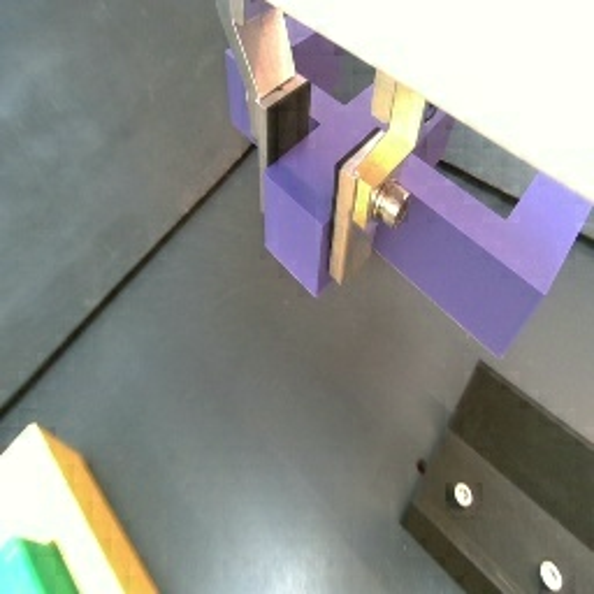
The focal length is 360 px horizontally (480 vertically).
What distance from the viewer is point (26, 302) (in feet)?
0.97

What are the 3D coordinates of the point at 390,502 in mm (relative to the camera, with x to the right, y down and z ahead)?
(65, 98, 234)

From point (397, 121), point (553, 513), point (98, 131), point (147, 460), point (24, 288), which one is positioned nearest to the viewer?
point (397, 121)

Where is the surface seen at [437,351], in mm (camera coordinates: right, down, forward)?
(112, 30, 275)

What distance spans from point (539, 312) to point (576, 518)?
11.6 cm

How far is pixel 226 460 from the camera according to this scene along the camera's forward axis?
0.26 metres

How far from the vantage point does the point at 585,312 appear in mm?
273

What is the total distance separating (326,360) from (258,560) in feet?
0.37

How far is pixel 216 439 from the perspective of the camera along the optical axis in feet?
0.87

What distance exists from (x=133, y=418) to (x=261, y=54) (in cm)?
23.2

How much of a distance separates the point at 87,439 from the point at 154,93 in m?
0.24

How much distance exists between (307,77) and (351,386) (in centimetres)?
16.1

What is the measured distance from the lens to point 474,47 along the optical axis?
6.3 centimetres

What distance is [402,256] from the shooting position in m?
0.15

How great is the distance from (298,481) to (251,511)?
0.112 feet

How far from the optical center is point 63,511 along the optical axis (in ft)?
0.66

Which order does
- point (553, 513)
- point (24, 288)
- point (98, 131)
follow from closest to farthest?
point (553, 513), point (24, 288), point (98, 131)

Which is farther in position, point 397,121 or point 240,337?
point 240,337

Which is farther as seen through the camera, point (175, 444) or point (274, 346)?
point (274, 346)

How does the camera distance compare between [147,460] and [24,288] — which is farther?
[24,288]

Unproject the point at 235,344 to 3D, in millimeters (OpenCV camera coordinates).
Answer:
(-45, 28, 299)

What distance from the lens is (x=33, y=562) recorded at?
0.17 metres

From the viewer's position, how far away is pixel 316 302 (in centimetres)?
30.6
